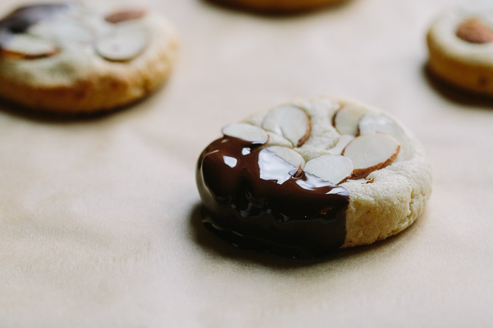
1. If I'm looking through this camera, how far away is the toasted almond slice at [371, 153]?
21.7 cm
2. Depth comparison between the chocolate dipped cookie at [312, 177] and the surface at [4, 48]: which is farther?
the surface at [4, 48]
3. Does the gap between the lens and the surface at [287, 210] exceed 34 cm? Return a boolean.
false
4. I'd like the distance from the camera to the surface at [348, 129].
22.8 cm
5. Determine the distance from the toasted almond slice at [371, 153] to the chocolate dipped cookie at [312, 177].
2.0 cm
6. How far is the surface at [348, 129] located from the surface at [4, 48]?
12.6 cm
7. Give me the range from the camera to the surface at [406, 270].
20.7 cm
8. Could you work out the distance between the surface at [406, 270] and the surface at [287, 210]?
3.6 cm
